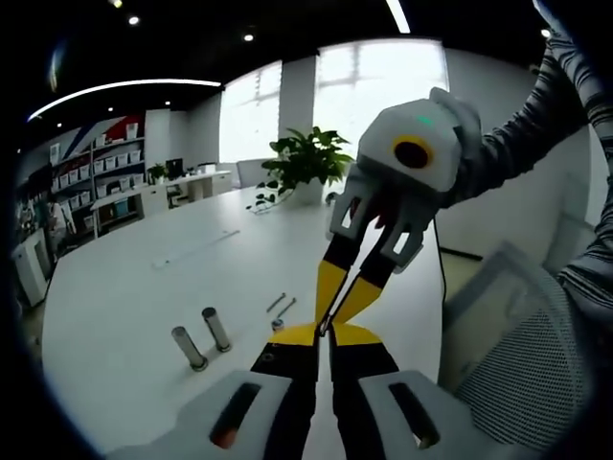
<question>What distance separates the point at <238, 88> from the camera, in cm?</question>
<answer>322.4cm.</answer>
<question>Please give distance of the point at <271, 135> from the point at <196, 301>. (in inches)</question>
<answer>137.1in.</answer>
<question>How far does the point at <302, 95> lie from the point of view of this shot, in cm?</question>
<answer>253.8cm.</answer>
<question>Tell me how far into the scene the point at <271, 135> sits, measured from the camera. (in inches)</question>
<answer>125.2in.</answer>
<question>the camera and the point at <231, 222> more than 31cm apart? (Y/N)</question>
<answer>Y.</answer>
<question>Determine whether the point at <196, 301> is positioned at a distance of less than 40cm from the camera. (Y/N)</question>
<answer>Y.</answer>
